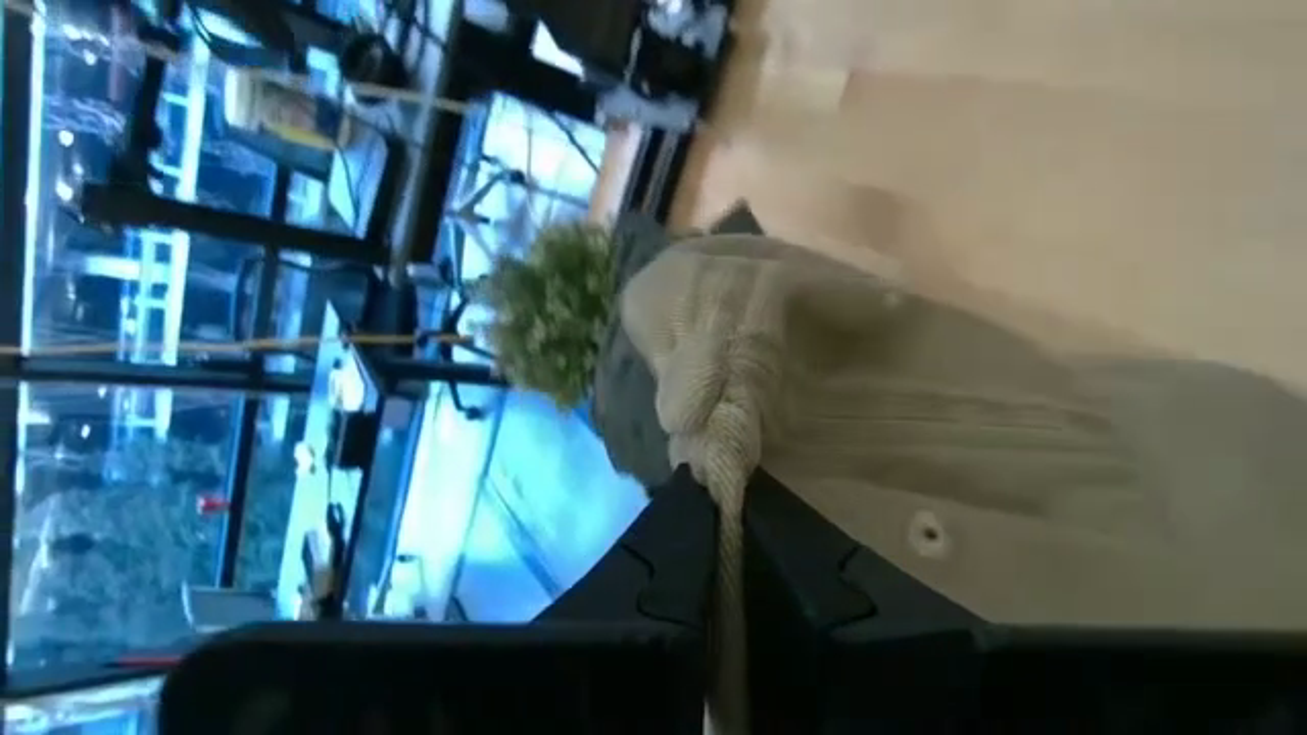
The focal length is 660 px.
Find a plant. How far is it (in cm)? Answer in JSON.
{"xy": [546, 295], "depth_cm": 59.4}
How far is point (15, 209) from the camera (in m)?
2.605
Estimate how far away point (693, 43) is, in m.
0.697
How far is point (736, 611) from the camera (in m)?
0.088
